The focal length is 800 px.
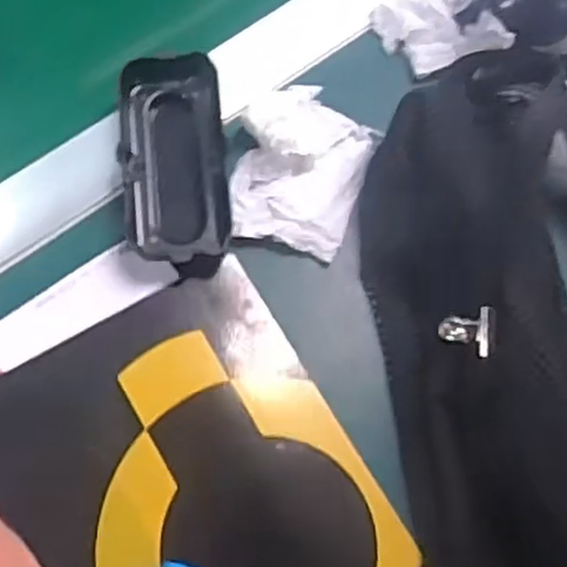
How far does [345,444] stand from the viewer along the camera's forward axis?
37.6 centimetres

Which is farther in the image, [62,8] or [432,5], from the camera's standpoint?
[62,8]

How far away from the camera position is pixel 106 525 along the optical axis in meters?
0.359

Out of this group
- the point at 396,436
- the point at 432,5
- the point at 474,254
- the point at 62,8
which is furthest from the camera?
the point at 62,8

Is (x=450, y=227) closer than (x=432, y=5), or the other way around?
(x=450, y=227)

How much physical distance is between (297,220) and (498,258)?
10.5cm

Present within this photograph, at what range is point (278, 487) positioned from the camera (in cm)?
37.1

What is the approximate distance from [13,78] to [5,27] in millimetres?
40

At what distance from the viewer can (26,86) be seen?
0.626 metres

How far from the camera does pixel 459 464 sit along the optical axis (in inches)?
13.80

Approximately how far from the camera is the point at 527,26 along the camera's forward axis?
1.302ft

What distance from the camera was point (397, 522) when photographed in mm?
366

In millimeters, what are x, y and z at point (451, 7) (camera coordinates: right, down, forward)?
(91, -149, 431)

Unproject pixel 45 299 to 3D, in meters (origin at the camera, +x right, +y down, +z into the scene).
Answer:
(-0.116, 0.008, 0.384)

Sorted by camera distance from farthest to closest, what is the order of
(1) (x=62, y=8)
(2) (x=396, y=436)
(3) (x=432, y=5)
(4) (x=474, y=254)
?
(1) (x=62, y=8) → (3) (x=432, y=5) → (2) (x=396, y=436) → (4) (x=474, y=254)

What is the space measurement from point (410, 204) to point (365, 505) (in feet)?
0.456

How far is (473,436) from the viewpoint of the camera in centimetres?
34.8

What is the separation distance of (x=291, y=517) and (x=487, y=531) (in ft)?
0.282

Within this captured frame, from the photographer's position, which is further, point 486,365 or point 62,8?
point 62,8

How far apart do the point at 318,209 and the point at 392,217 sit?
38mm

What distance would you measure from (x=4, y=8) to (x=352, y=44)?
1.053ft

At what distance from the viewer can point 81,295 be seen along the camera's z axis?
387 millimetres

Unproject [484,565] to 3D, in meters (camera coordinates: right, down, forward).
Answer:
(0.085, 0.120, 0.348)
